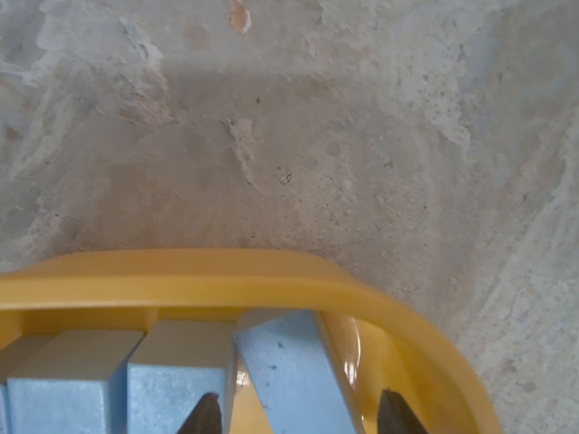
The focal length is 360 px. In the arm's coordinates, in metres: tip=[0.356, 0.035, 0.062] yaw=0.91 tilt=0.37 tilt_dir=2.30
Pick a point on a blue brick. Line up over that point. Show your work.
Blue brick: pixel (68, 387)
Going straight down, the gripper lands at: (297, 359)
Error right in the picture: about -0.068 m
Error up in the picture: about -0.002 m
Picture right, in the arm's axes = (cos(yaw), sin(yaw)) = (cos(0.91), sin(0.91)) = (0.614, 0.790)
Picture up, in the arm's axes = (-sin(yaw), cos(yaw)) = (-0.790, 0.614)
Move = error right * picture right + error up * picture up = -0.068 * (0.614, 0.790) + (-0.002) * (-0.790, 0.614) = (-0.040, -0.055) m
New position = tip + move = (0.356, 0.035) + (-0.040, -0.055) = (0.316, -0.020) m
Length of the move = sqrt((-0.040)^2 + (-0.055)^2) = 0.068 m
Lined up already (within 0.02 m)? 0.068 >= 0.02, so no
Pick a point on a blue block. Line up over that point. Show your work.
Blue block: pixel (284, 345)
Going straight down, the gripper lands at: (297, 359)
Error right in the picture: about -0.004 m
Error up in the picture: about 0.004 m
Picture right, in the arm's axes = (cos(yaw), sin(yaw)) = (cos(0.91), sin(0.91)) = (0.614, 0.790)
Picture up, in the arm's axes = (-sin(yaw), cos(yaw)) = (-0.790, 0.614)
Move = error right * picture right + error up * picture up = -0.004 * (0.614, 0.790) + 0.004 * (-0.790, 0.614) = (-0.006, -0.001) m
New position = tip + move = (0.356, 0.035) + (-0.006, -0.001) = (0.350, 0.034) m
Length of the move = sqrt((-0.006)^2 + (-0.001)^2) = 0.006 m
Lined up already (within 0.02 m)? 0.006 < 0.02, so yes
